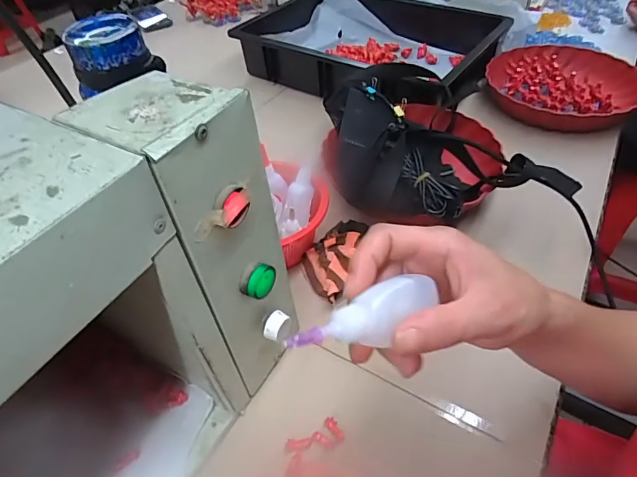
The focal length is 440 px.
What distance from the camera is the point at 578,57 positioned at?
74.8 centimetres

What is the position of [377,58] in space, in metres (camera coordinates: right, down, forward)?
(0.119, -0.360, 0.860)

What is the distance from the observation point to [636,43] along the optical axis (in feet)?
2.906

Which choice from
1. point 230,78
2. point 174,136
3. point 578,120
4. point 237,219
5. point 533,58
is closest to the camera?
point 174,136

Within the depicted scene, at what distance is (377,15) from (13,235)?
2.973 ft

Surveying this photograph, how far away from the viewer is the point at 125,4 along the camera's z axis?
227.5 cm

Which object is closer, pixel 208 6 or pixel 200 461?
pixel 200 461

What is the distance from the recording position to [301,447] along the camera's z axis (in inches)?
15.65

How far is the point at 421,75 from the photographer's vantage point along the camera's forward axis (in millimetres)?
638

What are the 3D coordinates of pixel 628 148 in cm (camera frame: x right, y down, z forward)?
(67.3, -19.7, 94.3)

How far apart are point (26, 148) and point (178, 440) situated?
276mm

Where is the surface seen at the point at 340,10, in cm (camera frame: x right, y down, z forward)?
(4.8, -50.1, 93.9)

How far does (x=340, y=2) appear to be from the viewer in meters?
0.934

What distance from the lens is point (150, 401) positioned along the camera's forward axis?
0.416 metres

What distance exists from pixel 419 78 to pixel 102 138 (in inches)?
20.28

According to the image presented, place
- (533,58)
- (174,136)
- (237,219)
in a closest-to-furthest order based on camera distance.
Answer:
1. (174,136)
2. (237,219)
3. (533,58)

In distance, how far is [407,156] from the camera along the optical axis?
48.3 cm

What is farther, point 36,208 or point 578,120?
point 578,120

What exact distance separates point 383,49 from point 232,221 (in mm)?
715

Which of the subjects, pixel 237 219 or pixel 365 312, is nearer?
pixel 365 312

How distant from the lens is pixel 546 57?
2.479 ft

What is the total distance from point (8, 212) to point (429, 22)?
2.835ft

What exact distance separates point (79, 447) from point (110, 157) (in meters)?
0.290
